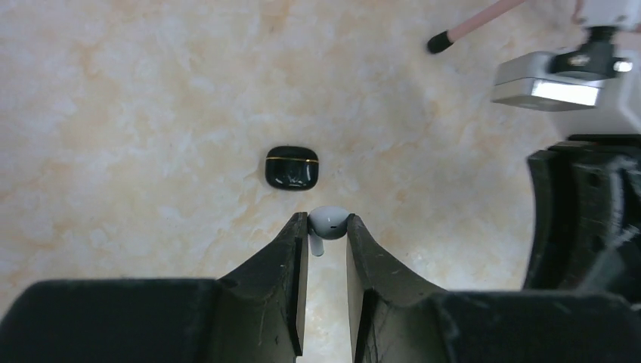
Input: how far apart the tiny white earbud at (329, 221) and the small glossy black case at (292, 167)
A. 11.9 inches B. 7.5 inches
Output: B.
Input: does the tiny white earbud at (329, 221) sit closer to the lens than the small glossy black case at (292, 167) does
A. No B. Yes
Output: B.
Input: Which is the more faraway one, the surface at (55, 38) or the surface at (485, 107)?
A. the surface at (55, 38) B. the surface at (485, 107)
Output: B.
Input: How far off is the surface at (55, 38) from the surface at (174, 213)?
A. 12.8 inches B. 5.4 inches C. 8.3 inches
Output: C.
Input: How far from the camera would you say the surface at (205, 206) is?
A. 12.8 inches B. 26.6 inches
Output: A.
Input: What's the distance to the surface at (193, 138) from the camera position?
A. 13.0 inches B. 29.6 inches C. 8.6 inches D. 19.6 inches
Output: A.
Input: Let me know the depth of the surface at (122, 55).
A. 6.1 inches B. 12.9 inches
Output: B.
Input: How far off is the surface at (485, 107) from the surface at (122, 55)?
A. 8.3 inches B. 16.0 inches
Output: B.
